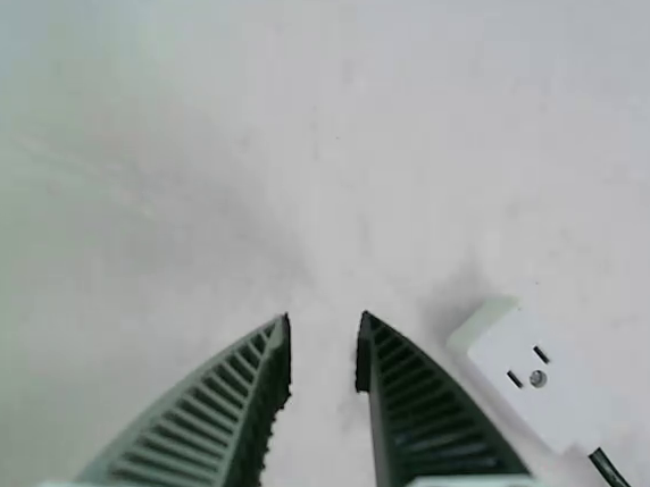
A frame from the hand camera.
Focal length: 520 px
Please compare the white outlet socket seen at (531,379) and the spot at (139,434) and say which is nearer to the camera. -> spot at (139,434)
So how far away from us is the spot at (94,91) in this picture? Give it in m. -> 0.169
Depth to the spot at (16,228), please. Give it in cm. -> 16.5
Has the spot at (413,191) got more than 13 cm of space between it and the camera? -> yep
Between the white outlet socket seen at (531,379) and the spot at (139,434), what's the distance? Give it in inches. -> 4.7
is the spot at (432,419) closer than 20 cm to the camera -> yep
